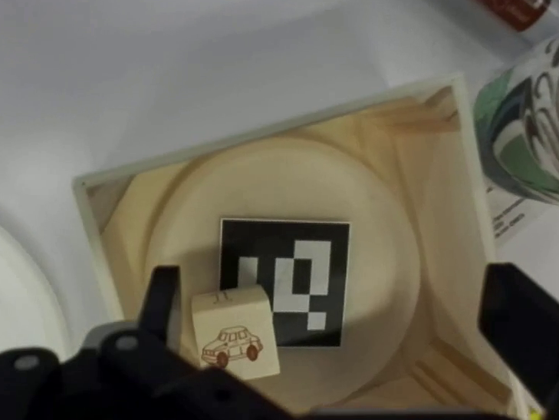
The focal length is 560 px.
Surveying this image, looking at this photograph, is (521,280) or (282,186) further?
(282,186)

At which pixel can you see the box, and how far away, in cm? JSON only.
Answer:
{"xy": [444, 193], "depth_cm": 20.6}

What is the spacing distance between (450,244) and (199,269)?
0.10 meters

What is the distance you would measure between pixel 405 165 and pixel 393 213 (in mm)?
23

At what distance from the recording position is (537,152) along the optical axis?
20.1cm

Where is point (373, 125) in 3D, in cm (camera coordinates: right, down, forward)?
(3.7, -3.4, 22.8)

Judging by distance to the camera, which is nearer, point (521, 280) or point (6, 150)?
point (521, 280)

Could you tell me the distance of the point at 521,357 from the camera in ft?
0.47

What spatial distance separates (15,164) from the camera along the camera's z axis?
0.22m

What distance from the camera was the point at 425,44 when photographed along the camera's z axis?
0.793 feet

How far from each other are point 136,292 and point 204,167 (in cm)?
5.9

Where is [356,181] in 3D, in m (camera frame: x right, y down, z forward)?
(0.031, -0.012, 0.235)

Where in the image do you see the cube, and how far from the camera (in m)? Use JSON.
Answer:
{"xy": [235, 351], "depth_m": 0.206}

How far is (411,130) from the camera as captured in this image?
0.21 metres

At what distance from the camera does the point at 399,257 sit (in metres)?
0.24

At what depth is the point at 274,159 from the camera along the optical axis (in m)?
0.23

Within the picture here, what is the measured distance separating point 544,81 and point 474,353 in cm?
10.3

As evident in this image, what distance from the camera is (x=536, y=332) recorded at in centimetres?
13.7

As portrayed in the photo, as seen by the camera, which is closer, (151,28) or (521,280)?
(521,280)
